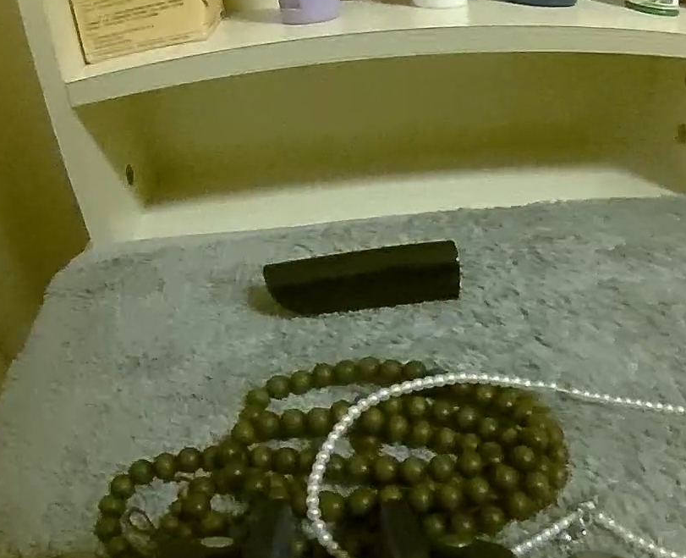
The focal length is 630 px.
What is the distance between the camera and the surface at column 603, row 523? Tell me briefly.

The surface at column 603, row 523 has a depth from the camera of 6.2 inches.

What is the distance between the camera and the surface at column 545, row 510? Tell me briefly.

The surface at column 545, row 510 has a depth from the camera of 6.5 inches.

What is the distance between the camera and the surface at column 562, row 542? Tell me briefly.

The surface at column 562, row 542 has a depth from the camera of 6.1 inches.

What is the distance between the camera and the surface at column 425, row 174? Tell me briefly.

The surface at column 425, row 174 has a depth from the camera of 13.7 inches.

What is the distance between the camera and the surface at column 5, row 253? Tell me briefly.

The surface at column 5, row 253 has a depth from the camera of 16.5 inches.

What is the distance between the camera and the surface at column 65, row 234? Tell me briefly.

The surface at column 65, row 234 has a depth from the camera of 17.4 inches.

